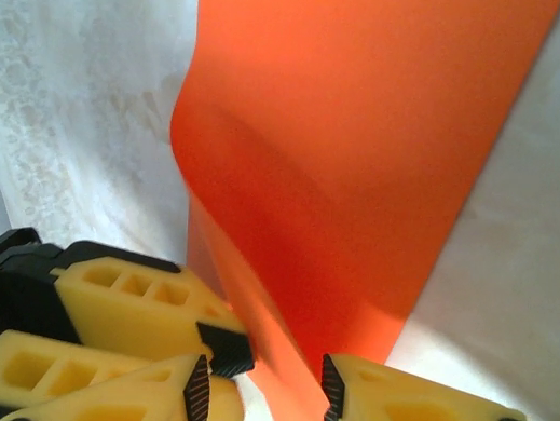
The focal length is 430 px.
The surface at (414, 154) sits 0.090 m from the camera.
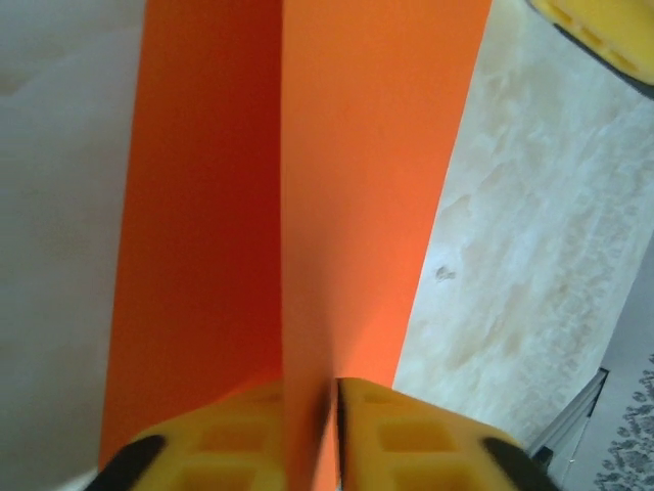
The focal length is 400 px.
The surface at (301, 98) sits 0.084 m from the camera.
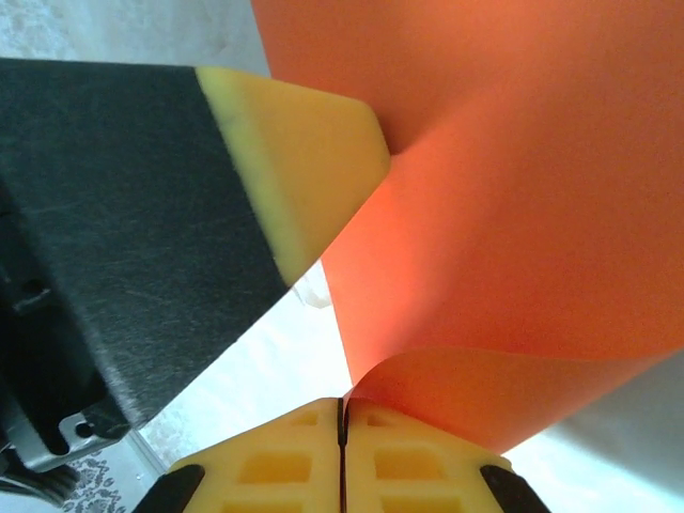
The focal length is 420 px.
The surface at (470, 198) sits 0.085 m from the camera.
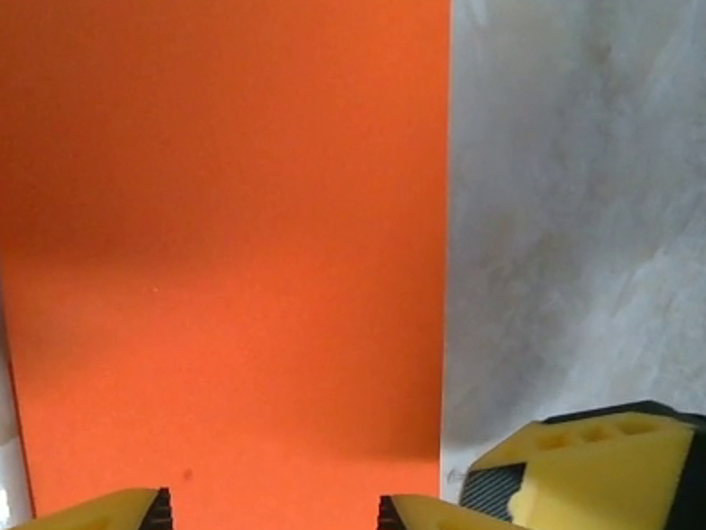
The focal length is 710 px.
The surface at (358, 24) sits 0.156 m from the camera.
